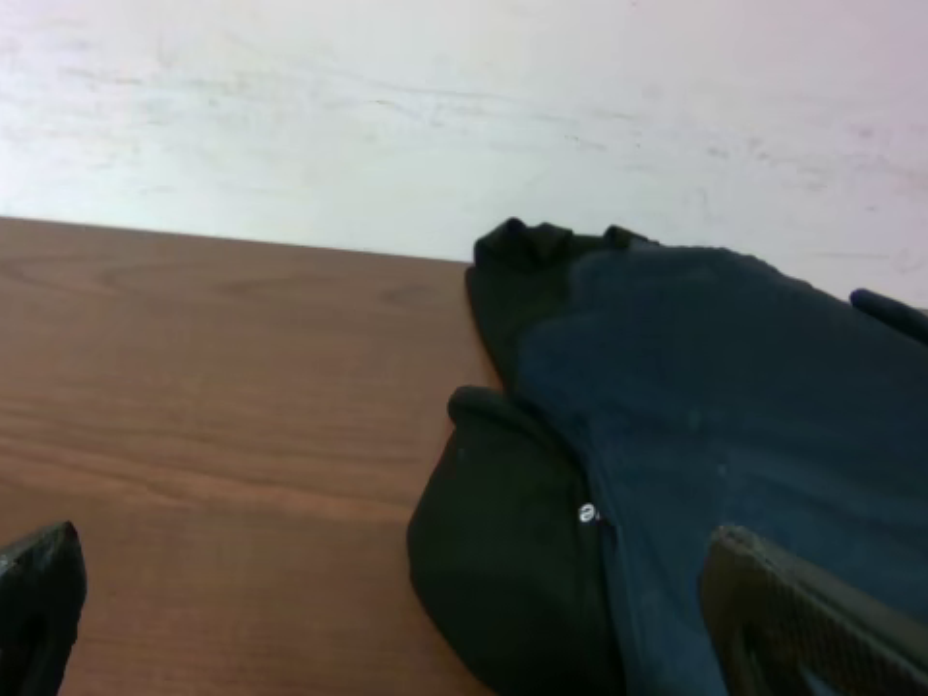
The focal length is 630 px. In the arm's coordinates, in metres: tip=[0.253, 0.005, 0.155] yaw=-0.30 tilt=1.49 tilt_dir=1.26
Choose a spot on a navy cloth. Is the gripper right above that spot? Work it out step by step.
Navy cloth: pixel (743, 408)
Spot straight below the gripper: below the image
Gap right in the image: about 0.189 m
Gap up in the image: about 0.201 m
Image right, in the arm's axes = (cos(yaw), sin(yaw)) = (cos(-0.30), sin(-0.30)) = (0.955, -0.296)
Image up, in the arm's axes = (-sin(yaw), cos(yaw)) = (0.296, 0.955)
Move = gap right * image right + gap up * image up = 0.189 * (0.955, -0.296) + 0.201 * (0.296, 0.955) = (0.240, 0.136) m
New position = tip + move = (0.253, 0.005) + (0.240, 0.136) = (0.493, 0.141) m
Length of the move = sqrt(0.240^2 + 0.136^2) = 0.276 m
Lined up (within 0.02 m)? 0.276 >= 0.02, so no
